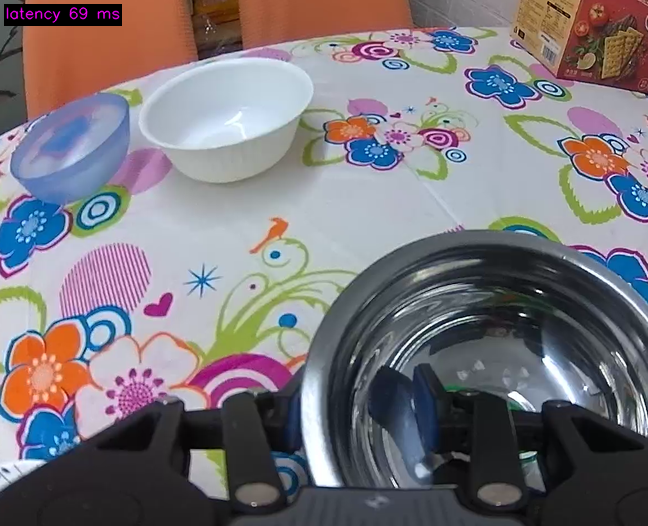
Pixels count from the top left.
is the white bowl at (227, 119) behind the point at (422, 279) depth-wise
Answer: yes
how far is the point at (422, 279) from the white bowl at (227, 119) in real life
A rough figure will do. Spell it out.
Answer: two hundred twenty-three millimetres
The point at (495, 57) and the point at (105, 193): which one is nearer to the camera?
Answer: the point at (105, 193)
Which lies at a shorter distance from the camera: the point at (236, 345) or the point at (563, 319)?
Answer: the point at (563, 319)
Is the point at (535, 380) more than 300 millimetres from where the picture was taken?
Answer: no
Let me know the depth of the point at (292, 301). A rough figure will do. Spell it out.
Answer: two hundred nine millimetres
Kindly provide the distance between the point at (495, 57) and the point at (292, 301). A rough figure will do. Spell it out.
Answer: three hundred eighty millimetres
